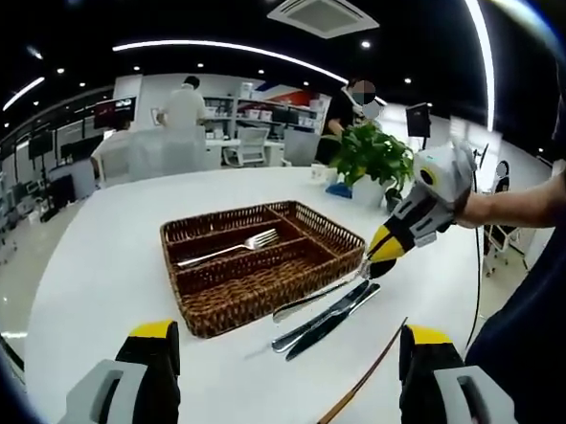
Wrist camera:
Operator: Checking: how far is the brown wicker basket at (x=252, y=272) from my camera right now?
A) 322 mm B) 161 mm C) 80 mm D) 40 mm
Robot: A
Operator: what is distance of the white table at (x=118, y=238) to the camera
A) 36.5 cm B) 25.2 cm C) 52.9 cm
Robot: A
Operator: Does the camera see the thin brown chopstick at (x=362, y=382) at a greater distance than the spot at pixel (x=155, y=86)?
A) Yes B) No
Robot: B
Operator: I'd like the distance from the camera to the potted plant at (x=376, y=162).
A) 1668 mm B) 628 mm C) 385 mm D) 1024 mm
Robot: B
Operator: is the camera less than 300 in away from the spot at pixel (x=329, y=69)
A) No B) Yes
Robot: B
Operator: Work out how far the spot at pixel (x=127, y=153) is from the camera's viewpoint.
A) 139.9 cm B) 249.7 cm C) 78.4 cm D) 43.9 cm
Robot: C
